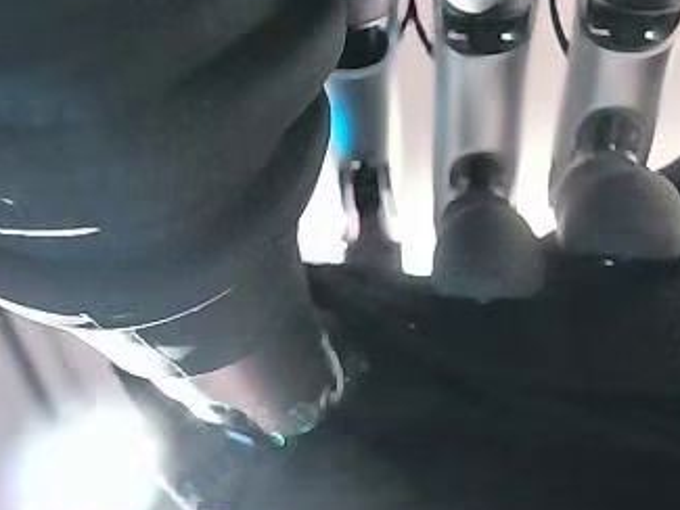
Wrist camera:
Checking: how far is the spot at pixel <126, 333> from my camera right now, in cm? Number only. 8.6
Checking: how far is the spot at pixel <607, 109> from my camera right now, in cm? Number only. 13.4
How far apart, point to point, are the spot at pixel <607, 109> and the spot at pixel <126, 333>, in cm? Number only. 10.1
How far is it from the spot at pixel <283, 157> over to the spot at pixel <268, 138>, in cm? Number only. 0.4
the depth at the spot at pixel <155, 161>, in cm? Number only. 6.4
Which has the larger depth value, the spot at pixel <268, 138> or the spot at pixel <394, 13>? spot at pixel <394, 13>
